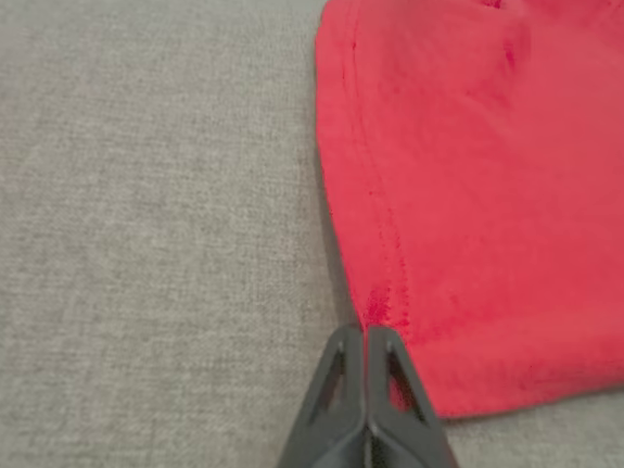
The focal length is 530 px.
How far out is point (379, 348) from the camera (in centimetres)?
9.2

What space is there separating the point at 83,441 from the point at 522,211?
12.1cm

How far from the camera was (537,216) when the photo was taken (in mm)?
146

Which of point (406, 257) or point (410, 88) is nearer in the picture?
point (406, 257)

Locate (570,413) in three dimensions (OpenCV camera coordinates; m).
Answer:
(0.057, 0.039, 0.107)

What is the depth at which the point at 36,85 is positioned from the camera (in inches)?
6.81

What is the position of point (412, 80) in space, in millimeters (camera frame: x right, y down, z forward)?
(36, -53, 189)

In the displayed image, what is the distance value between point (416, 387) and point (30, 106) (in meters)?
0.139

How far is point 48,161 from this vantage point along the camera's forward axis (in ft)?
0.479

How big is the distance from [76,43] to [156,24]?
3.4 centimetres

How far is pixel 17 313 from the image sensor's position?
111 mm

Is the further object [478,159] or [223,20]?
[223,20]

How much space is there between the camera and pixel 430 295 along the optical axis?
120 mm

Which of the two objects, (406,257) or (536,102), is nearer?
(406,257)

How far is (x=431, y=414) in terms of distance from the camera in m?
0.077

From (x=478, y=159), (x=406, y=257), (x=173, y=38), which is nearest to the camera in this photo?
(x=406, y=257)

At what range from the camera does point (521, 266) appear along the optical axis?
130 mm

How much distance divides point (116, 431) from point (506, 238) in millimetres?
103

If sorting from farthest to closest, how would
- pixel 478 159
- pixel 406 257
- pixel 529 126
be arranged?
pixel 529 126
pixel 478 159
pixel 406 257

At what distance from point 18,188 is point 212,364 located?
69 mm

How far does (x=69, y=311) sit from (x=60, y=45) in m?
0.119

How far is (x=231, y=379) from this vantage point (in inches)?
4.10

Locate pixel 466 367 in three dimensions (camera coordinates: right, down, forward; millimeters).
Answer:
(32, 27, 104)
